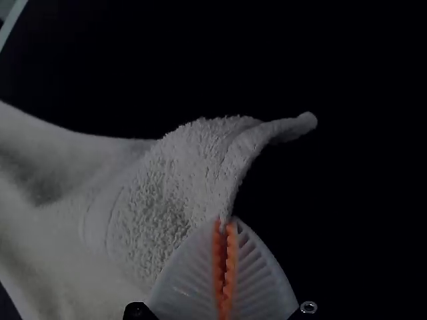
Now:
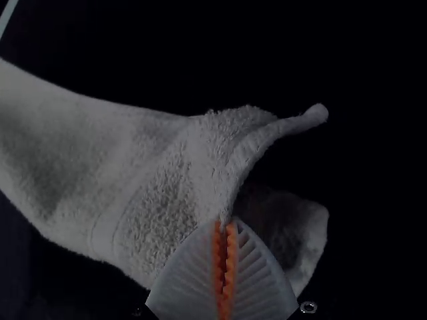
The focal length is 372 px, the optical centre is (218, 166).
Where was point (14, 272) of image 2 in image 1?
out of view
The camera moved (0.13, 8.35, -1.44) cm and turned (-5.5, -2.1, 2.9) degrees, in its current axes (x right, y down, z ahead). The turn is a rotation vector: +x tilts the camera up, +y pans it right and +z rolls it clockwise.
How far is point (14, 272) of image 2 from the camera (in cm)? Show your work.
Match in image 1: out of view, so can't triangulate
Estimated depth ≈ 35.0 cm
